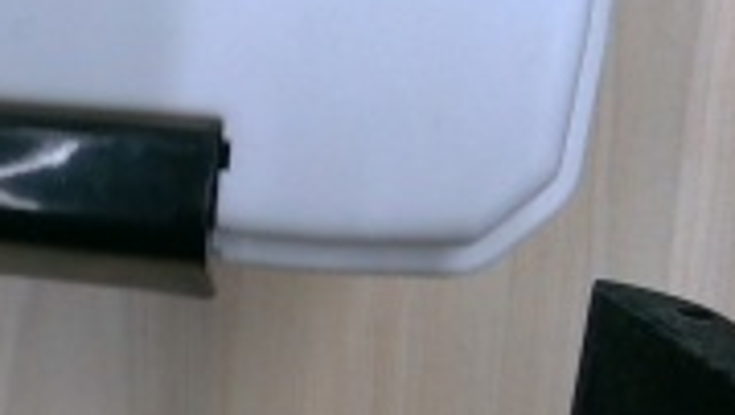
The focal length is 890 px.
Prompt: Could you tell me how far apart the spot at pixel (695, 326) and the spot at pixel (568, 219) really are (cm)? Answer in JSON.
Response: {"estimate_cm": 19.6}

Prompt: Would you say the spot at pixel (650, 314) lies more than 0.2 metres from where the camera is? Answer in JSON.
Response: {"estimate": false}

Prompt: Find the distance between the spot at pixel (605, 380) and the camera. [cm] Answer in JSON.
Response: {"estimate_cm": 10.0}

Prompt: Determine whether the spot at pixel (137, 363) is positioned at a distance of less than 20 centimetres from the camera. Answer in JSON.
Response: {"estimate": false}

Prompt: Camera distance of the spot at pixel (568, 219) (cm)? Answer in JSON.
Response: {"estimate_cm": 28.8}

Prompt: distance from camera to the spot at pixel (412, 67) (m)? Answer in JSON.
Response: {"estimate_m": 0.141}

